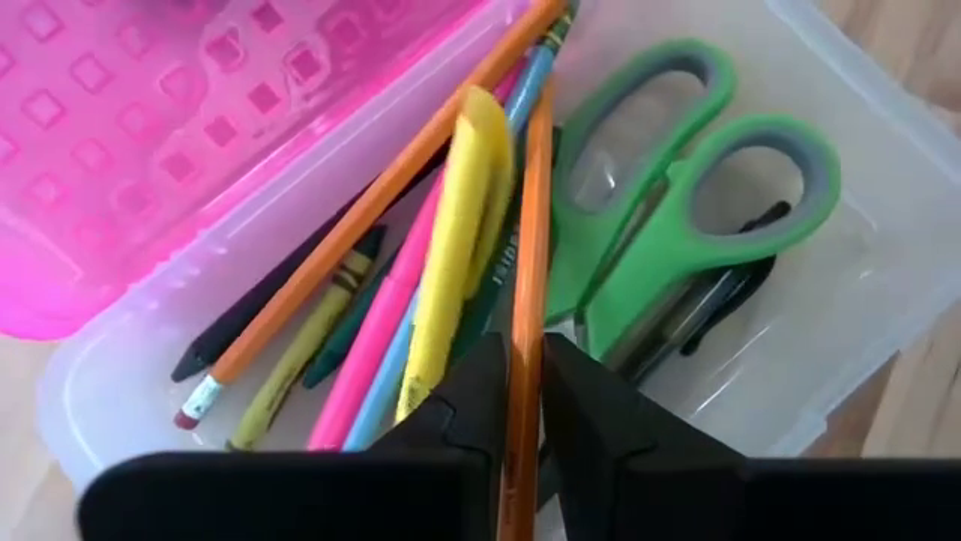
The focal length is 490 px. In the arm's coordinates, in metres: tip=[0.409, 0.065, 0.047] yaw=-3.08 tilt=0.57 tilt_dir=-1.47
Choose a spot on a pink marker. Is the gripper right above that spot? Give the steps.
Pink marker: pixel (394, 301)
Where the gripper would land: (529, 359)
Gap right in the image ≈ -0.033 m
Gap up in the image ≈ 0.015 m
Image right, in the arm's axes = (cos(yaw), sin(yaw)) = (cos(-3.08), sin(-3.08)) = (-0.998, -0.062)
Image up, in the arm's axes = (-sin(yaw), cos(yaw)) = (0.062, -0.998)
Move = gap right × image right + gap up × image up = -0.033 × (-0.998, -0.062) + 0.015 × (0.062, -0.998) = (0.034, -0.013) m
Target = tip + move = (0.409, 0.065) + (0.034, -0.013) = (0.443, 0.052) m
Distance to move = √(0.034² + (-0.013)²) = 0.036 m
Lined up (within 0.02 m)? 0.036 ≥ 0.02, so no
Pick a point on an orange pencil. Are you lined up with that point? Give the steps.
Orange pencil: pixel (529, 271)
Where the gripper would land: (529, 359)
Gap right in the image ≈ 0.000 m
Gap up in the image ≈ 0.018 m
Image right, in the arm's axes = (cos(yaw), sin(yaw)) = (cos(-3.08), sin(-3.08)) = (-0.998, -0.062)
Image up, in the arm's axes = (-sin(yaw), cos(yaw)) = (0.062, -0.998)
Move = gap right × image right + gap up × image up = 0.000 × (-0.998, -0.062) + 0.018 × (0.062, -0.998) = (0.001, -0.018) m
Target = tip + move = (0.409, 0.065) + (0.001, -0.018) = (0.410, 0.047) m
Distance to move = √(0.001² + (-0.018)²) = 0.018 m
Lined up (within 0.02 m)? 0.018 < 0.02, so yes
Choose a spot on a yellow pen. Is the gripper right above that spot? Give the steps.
Yellow pen: pixel (457, 226)
Where the gripper would land: (529, 359)
Gap right in the image ≈ -0.015 m
Gap up in the image ≈ 0.028 m
Image right, in the arm's axes = (cos(yaw), sin(yaw)) = (cos(-3.08), sin(-3.08)) = (-0.998, -0.062)
Image up, in the arm's axes = (-sin(yaw), cos(yaw)) = (0.062, -0.998)
Move = gap right × image right + gap up × image up = -0.015 × (-0.998, -0.062) + 0.028 × (0.062, -0.998) = (0.017, -0.027) m
Target = tip + move = (0.409, 0.065) + (0.017, -0.027) = (0.426, 0.038) m
Distance to move = √(0.017² + (-0.027)²) = 0.032 m
Lined up (within 0.02 m)? 0.032 ≥ 0.02, so no
